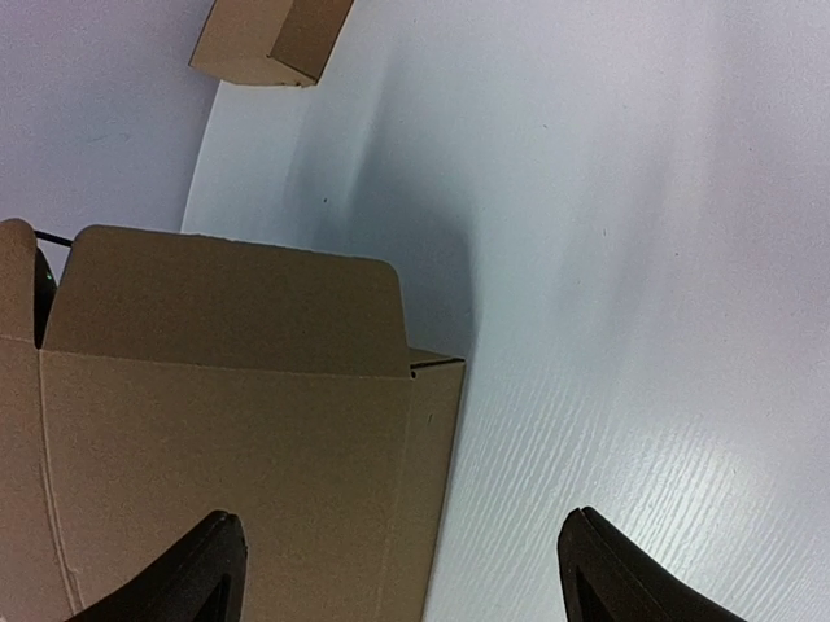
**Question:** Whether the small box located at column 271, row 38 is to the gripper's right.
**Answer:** No.

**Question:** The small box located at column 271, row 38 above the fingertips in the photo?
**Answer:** Yes.

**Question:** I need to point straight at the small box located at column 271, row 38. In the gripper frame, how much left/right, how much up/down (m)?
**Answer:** 0.120 m left, 0.162 m up.

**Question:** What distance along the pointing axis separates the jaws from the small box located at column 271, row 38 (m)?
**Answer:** 0.368 m.

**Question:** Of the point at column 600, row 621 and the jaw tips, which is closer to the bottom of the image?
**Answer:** The point at column 600, row 621.

